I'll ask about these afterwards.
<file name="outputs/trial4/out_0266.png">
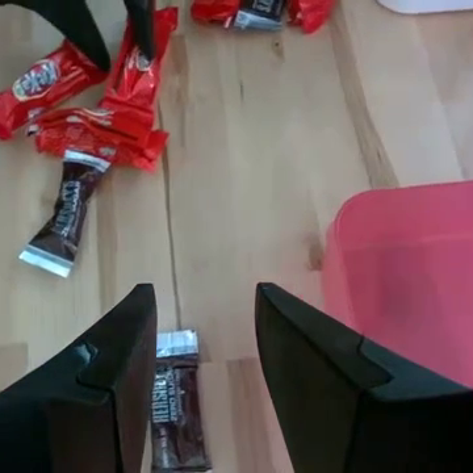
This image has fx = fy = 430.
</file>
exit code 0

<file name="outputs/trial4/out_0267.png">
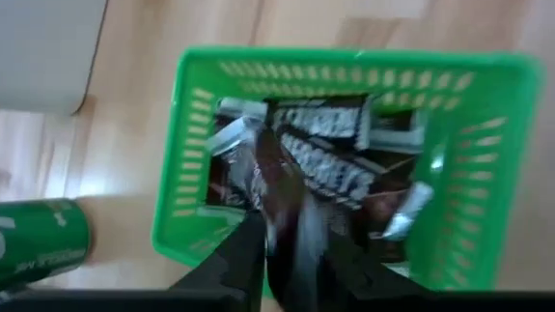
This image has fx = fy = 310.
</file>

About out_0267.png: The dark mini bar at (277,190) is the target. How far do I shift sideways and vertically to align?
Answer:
0.1 in left, 0.7 in up
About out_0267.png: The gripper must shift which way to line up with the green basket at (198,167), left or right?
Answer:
Left
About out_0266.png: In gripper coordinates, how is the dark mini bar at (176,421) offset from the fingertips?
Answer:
0.4 in left, 4.4 in down, 3.0 in forward
